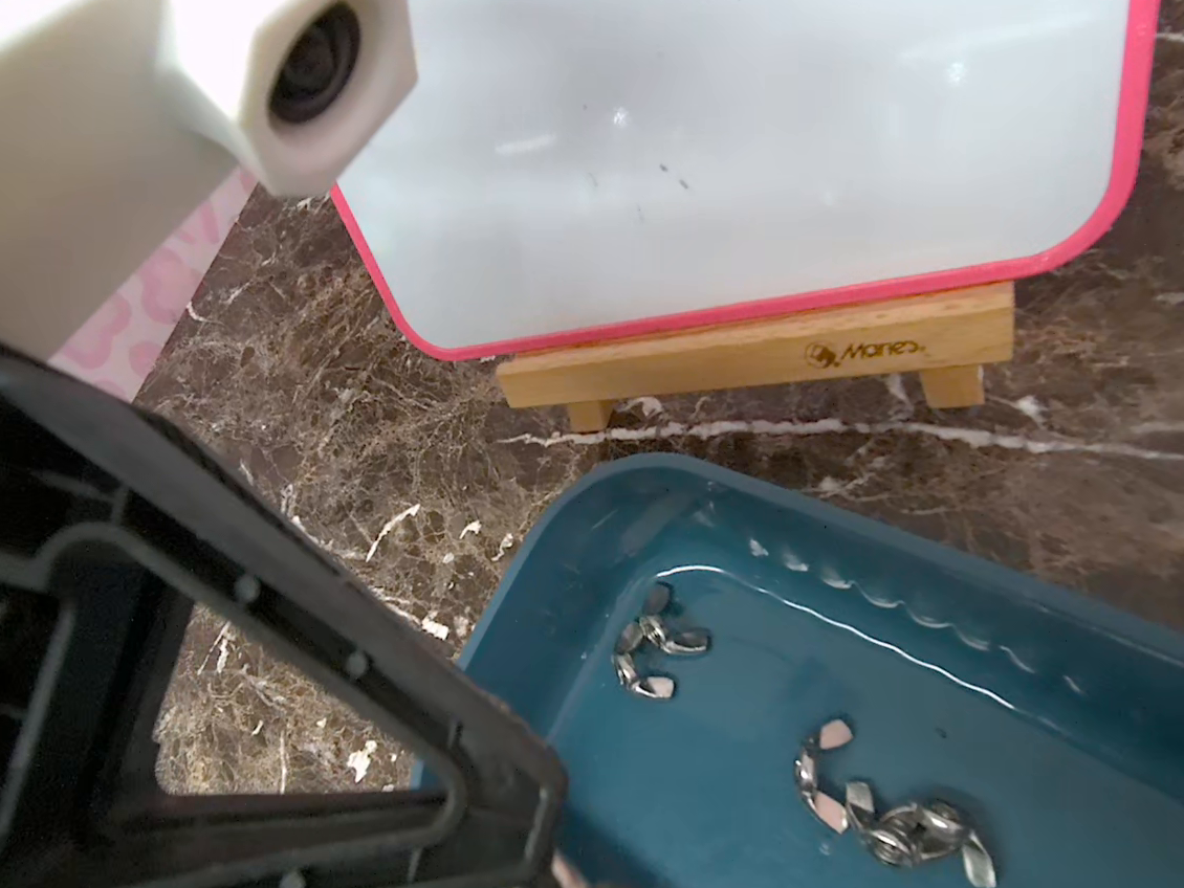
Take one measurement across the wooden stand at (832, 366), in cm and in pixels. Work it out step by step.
Actual size ≈ 16.0 cm
Edge pixels: (566, 406), (1012, 340)
Size in the image = √((1012 - 566)² + (406 - 340)²) = 451 px
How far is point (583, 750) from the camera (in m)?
0.29
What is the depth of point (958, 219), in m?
0.22
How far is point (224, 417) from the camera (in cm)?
52.3
